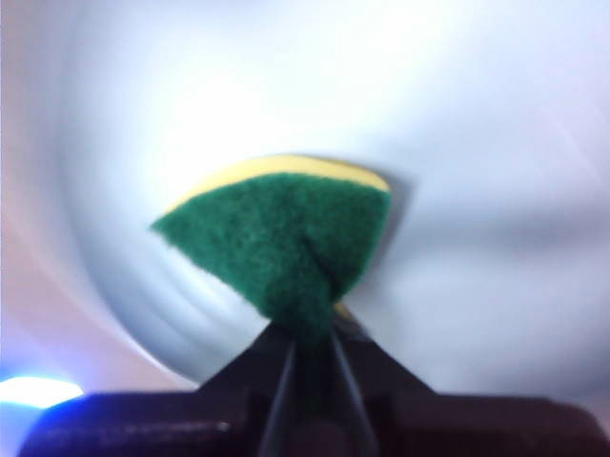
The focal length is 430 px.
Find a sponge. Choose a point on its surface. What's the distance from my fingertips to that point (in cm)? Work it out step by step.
Where the fingertips would meet: at (312, 310), depth ≈ 13.4 cm
Sponge: at (284, 228), depth ≈ 13.4 cm
Forward = object depth - fingertip depth = 13.4 - 13.4 = 0.0 cm
Right of the fingertips ≈ -0.9 cm
Down from the fingertips ≈ -2.6 cm
Straight-line distance = √(forward² + right² + down²) = √(0.0² + (-0.9)² + (-2.6)²) = 2.8 cm
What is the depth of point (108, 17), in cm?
12.8
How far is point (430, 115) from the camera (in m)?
0.133
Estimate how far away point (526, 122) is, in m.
0.130
